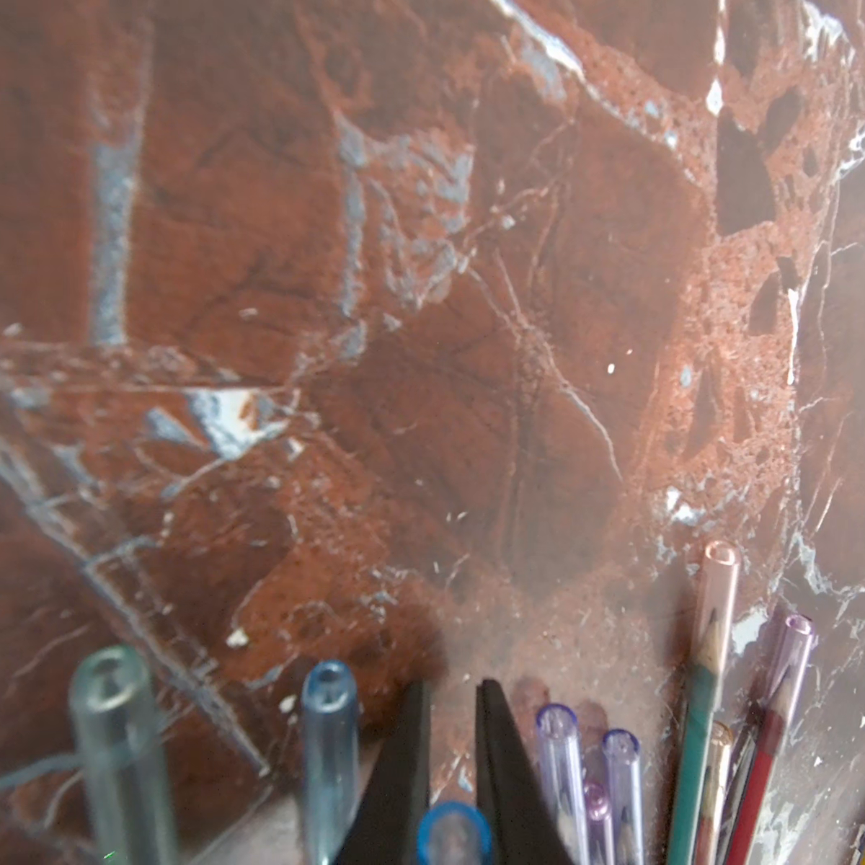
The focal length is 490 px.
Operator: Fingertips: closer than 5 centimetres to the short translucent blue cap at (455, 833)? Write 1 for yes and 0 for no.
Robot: 1
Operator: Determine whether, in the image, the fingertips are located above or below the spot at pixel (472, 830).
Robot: above
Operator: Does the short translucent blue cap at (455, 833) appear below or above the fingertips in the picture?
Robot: below
